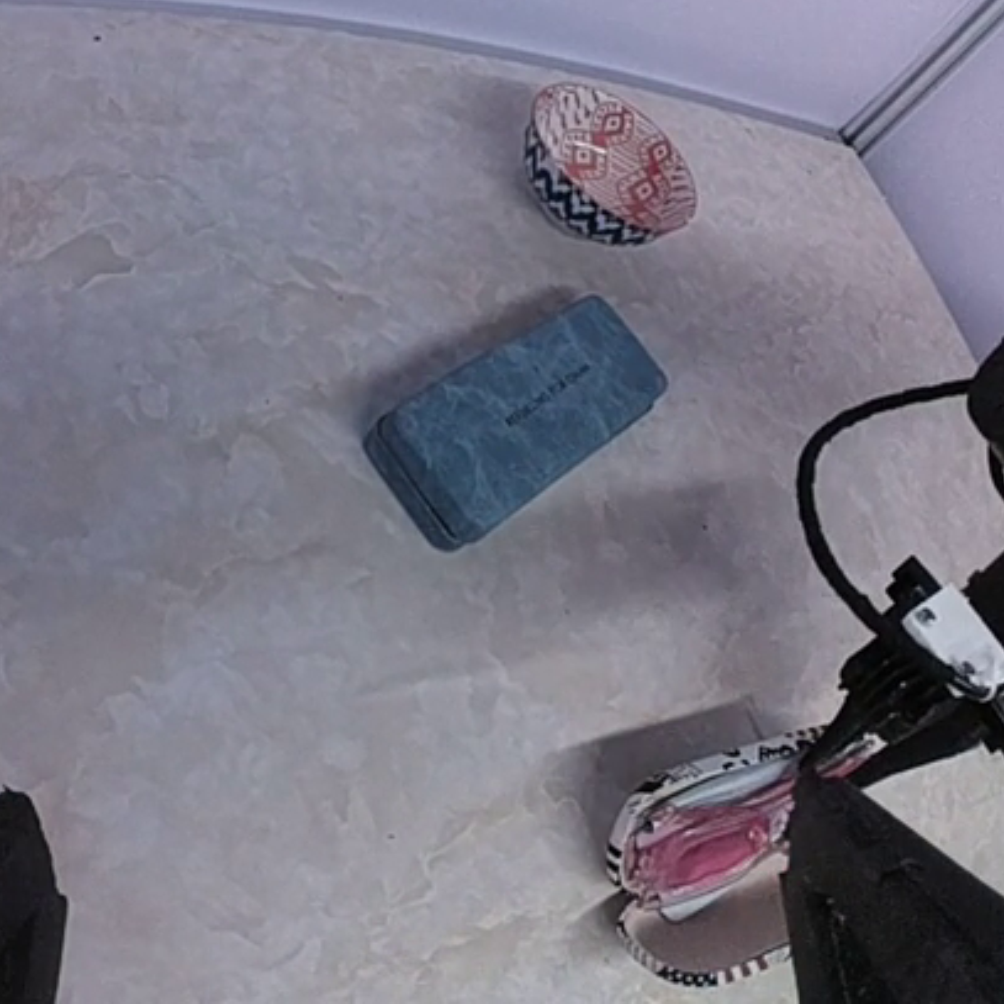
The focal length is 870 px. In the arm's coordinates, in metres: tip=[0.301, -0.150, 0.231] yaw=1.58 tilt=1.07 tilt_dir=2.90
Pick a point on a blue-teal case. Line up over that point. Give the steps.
Blue-teal case: at (487, 437)
Where the gripper would land: (154, 875)
Offset right in the image ≈ 0.120 m
Offset up in the image ≈ 0.185 m
Image right, in the arm's axes = (cos(yaw), sin(yaw)) = (cos(1.58), sin(1.58)) = (-0.009, 1.000)
Image up, in the arm's axes = (-sin(yaw), cos(yaw)) = (-1.000, -0.009)
Move = offset right * image right + offset up * image up = 0.120 * (-0.009, 1.000) + 0.185 * (-1.000, -0.009) = (-0.186, 0.118) m
New position = tip + move = (0.301, -0.150) + (-0.186, 0.118) = (0.115, -0.032) m
Distance to move = sqrt((-0.186)^2 + 0.118^2) = 0.220 m
Lined up before the move (within 0.02 m)? 0.220 >= 0.02, so no
